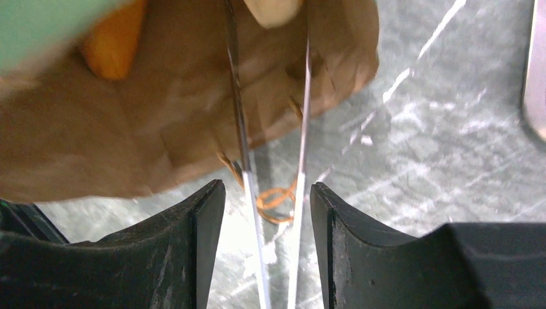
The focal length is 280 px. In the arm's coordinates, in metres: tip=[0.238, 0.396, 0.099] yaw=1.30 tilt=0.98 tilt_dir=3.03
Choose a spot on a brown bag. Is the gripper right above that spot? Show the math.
Brown bag: at (103, 138)
Spot straight below the gripper: (295, 184)
Error right in the picture ≈ -0.138 m
Error up in the picture ≈ 0.035 m
Picture right, in the arm's axes = (cos(yaw), sin(yaw)) = (cos(1.30), sin(1.30)) = (0.267, 0.964)
Picture up, in the arm's axes = (-sin(yaw), cos(yaw)) = (-0.964, 0.267)
Move = error right * picture right + error up * picture up = -0.138 * (0.267, 0.964) + 0.035 * (-0.964, 0.267) = (-0.071, -0.124) m
Goal = tip + move = (0.238, 0.396) + (-0.071, -0.124) = (0.167, 0.272) m
Length of the move = sqrt((-0.071)^2 + (-0.124)^2) = 0.143 m
Lined up (within 0.02 m)? 0.143 >= 0.02, so no
